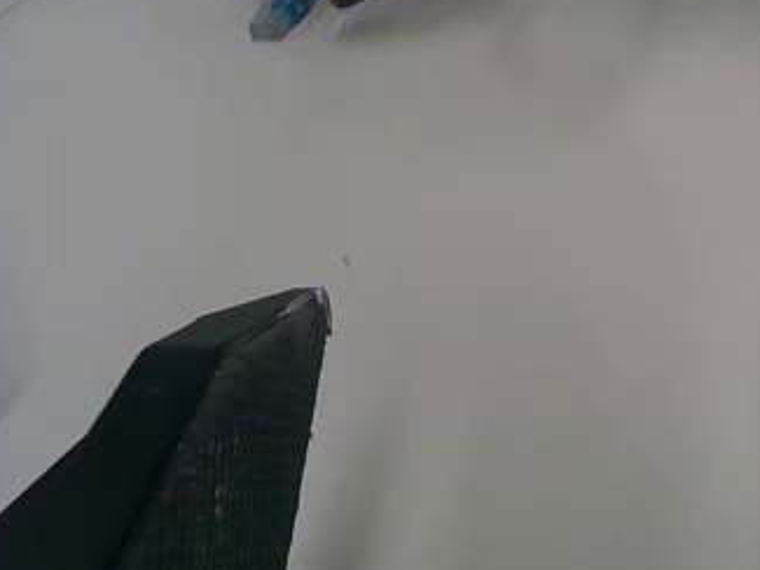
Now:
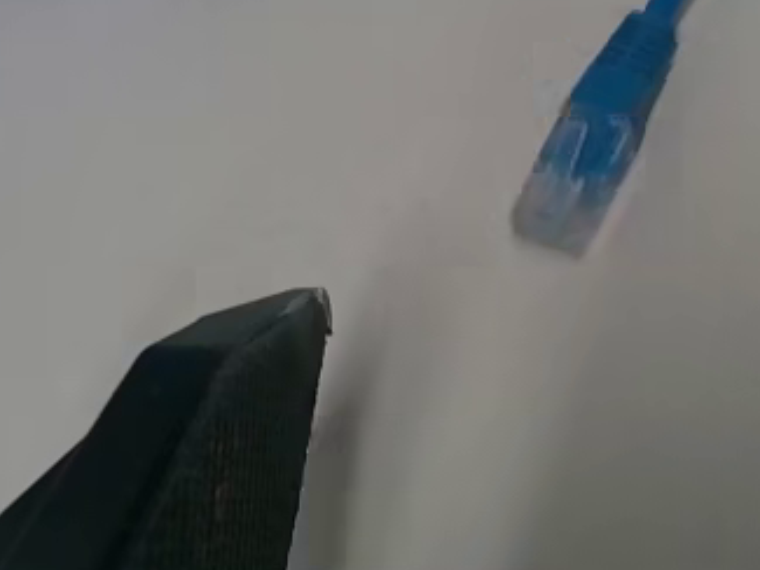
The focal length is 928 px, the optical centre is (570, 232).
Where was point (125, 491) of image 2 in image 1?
on the gripper
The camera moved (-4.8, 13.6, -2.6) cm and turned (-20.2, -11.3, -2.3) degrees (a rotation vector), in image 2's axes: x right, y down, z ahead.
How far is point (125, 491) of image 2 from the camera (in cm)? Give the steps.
Match in image 1: it moves with the camera, so can't triangulate
Depth ≈ 6.2 cm
